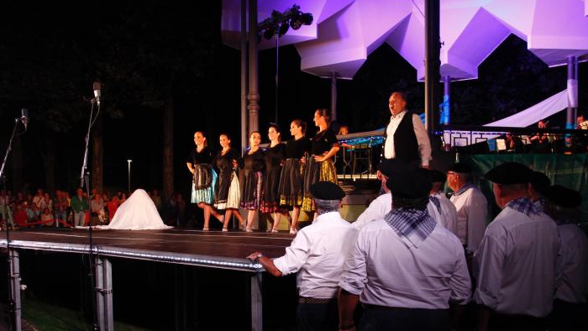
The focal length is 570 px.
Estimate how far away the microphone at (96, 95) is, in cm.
703.3
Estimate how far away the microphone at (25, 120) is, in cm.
821.1
